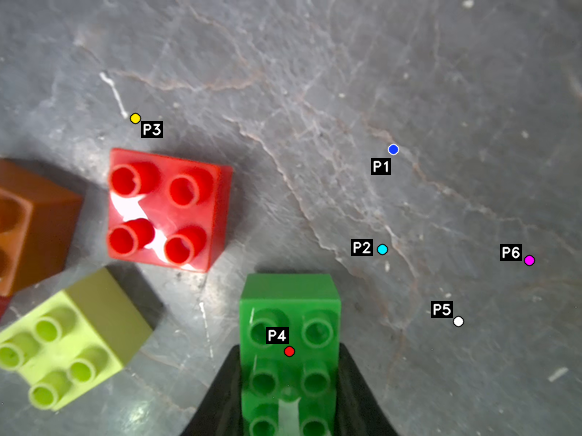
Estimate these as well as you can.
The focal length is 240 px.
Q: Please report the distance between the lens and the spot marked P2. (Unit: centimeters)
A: 9.6
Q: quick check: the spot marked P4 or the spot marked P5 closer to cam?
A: spot marked P4
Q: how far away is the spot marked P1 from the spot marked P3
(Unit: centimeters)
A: 9.3
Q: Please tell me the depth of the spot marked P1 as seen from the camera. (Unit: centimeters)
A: 8.9
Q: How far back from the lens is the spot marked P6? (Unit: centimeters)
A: 9.7
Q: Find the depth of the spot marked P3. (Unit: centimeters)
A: 8.6
